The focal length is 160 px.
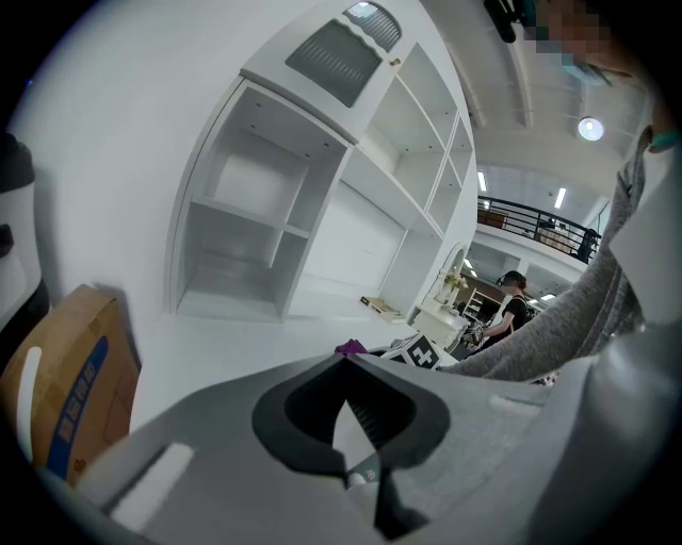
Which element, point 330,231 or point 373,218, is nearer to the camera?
point 330,231

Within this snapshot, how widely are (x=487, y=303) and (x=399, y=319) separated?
19.269 ft

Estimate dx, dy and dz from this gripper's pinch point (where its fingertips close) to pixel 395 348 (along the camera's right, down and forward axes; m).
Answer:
(0.085, 0.080, 0.157)

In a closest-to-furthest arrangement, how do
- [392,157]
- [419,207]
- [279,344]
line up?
[279,344], [419,207], [392,157]

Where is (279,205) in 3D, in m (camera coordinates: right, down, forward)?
(-0.224, -0.239, 0.511)

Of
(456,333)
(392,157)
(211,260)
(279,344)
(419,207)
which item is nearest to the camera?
(279,344)

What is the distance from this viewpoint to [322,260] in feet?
2.328

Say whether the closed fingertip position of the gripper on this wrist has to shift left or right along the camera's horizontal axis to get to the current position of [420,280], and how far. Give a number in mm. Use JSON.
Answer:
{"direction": "right", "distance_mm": 416}

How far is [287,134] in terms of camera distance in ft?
1.099

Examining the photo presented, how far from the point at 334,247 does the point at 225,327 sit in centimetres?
52.7

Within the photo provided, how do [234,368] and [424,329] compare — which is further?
[424,329]

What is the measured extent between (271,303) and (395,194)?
56.0cm

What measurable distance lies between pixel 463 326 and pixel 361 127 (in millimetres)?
1906

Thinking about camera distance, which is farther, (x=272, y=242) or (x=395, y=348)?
(x=272, y=242)

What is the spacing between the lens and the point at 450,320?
1409 mm

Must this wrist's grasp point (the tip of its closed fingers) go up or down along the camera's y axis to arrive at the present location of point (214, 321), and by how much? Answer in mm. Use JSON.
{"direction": "down", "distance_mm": 56}

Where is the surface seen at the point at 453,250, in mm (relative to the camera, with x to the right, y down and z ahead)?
(1201, -263, 1562)

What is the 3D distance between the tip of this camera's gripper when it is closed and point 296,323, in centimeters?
39.2

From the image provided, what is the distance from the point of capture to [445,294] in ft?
6.028

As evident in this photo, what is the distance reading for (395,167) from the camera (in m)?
0.710

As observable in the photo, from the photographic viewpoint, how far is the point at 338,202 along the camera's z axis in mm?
642

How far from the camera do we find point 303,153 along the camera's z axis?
16.90 inches

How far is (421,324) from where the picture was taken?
1.462 metres

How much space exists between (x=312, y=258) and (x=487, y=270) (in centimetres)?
596.2

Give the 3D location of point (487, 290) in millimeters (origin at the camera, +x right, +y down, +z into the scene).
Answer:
(4891, 534, 4407)

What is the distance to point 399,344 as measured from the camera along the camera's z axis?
0.286m

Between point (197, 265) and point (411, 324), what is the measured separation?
1.755 m
